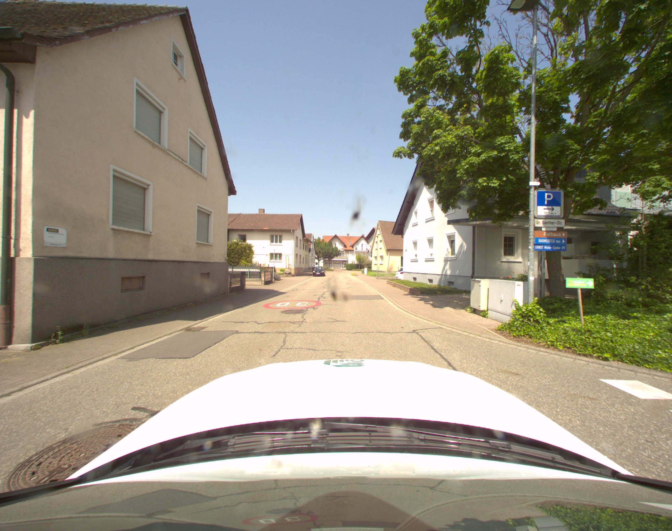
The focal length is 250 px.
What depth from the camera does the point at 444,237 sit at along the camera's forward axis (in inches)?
610

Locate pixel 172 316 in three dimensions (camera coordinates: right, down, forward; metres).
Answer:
(-5.08, 1.57, 7.61)

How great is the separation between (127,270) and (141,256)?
694 mm

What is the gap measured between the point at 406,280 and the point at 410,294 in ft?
17.2

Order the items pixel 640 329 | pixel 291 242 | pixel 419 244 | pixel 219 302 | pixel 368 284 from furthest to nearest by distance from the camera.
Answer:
pixel 291 242, pixel 368 284, pixel 419 244, pixel 219 302, pixel 640 329

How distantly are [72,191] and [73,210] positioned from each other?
0.40 meters

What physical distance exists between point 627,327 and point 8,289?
39.0ft

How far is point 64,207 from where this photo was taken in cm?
511

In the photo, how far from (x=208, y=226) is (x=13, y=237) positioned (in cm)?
672

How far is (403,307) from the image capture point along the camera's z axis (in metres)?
9.03

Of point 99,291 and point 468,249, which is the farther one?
point 468,249

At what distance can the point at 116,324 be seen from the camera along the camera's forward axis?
6.24m

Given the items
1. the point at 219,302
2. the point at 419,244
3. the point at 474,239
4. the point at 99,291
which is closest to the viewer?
the point at 99,291

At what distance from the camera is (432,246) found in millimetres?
17165

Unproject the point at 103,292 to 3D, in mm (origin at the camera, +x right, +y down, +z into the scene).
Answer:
(-5567, 659, 5897)

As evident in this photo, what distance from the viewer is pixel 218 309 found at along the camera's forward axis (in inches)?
360

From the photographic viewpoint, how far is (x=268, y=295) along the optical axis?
13.6m

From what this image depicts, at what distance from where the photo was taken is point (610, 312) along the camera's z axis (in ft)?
20.1

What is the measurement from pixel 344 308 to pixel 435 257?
9.69 metres

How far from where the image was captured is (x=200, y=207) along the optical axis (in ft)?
33.6

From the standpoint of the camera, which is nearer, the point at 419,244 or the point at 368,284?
the point at 419,244

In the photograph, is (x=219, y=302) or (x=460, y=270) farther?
(x=460, y=270)

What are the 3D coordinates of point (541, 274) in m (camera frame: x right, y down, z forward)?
(7.66, 0.40, 9.60)
